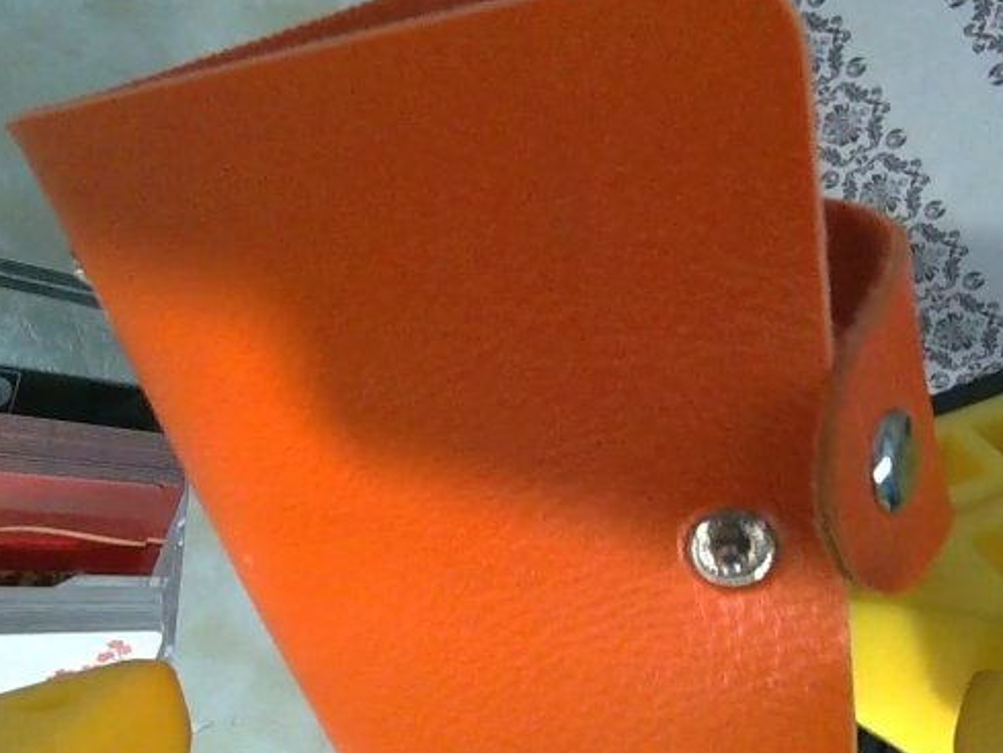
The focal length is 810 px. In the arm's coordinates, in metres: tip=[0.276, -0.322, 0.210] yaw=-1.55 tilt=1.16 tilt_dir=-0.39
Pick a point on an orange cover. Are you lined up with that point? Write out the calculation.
Orange cover: at (476, 273)
Spot straight below the gripper: (571, 707)
Gap right in the image ≈ -0.036 m
Gap up in the image ≈ 0.027 m
Image right, in the arm's axes = (cos(yaw), sin(yaw)) = (cos(-1.55), sin(-1.55)) = (0.021, -1.000)
Image up, in the arm's axes = (-sin(yaw), cos(yaw)) = (1.000, 0.021)
Move = gap right · image right + gap up · image up = -0.036 · (0.021, -1.000) + 0.027 · (1.000, 0.021) = (0.026, 0.037) m
New position = tip + move = (0.276, -0.322) + (0.026, 0.037) = (0.302, -0.285) m
Distance to move = √(0.026² + 0.037²) = 0.045 m
Lined up (within 0.02 m)? 0.045 ≥ 0.02, so no
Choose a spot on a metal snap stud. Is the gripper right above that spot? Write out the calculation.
Metal snap stud: at (731, 544)
Spot straight below the gripper: (571, 707)
Gap right in the image ≈ -0.009 m, after correcting for the viewing angle (in raw pixels, the point is right of the landing spot)
Gap up in the image ≈ 0.009 m
Image right, in the arm's axes = (cos(yaw), sin(yaw)) = (cos(-1.55), sin(-1.55)) = (0.021, -1.000)
Image up, in the arm's axes = (-sin(yaw), cos(yaw)) = (1.000, 0.021)
Move = gap right · image right + gap up · image up = -0.009 · (0.021, -1.000) + 0.009 · (1.000, 0.021) = (0.009, 0.009) m
New position = tip + move = (0.276, -0.322) + (0.009, 0.009) = (0.285, -0.313) m
Distance to move = √(0.009² + 0.009²) = 0.013 m
Lined up (within 0.02 m)? 0.013 < 0.02, so yes
